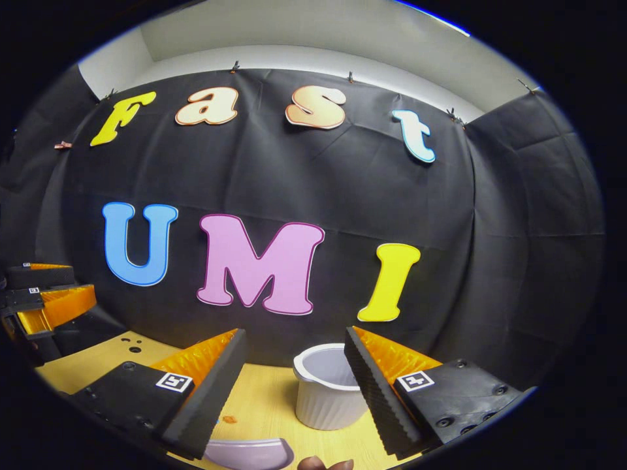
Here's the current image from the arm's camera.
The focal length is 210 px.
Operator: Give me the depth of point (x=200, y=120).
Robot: Roughly 47.0 centimeters
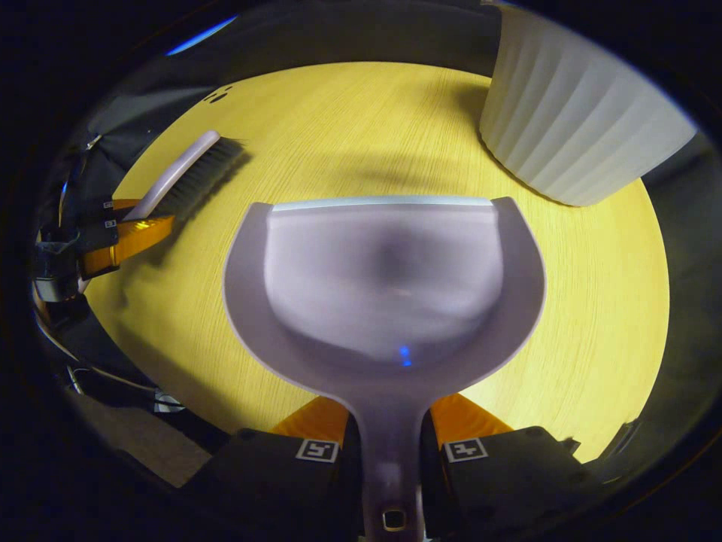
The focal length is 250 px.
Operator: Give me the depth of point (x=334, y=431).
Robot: Roughly 8.2 centimeters
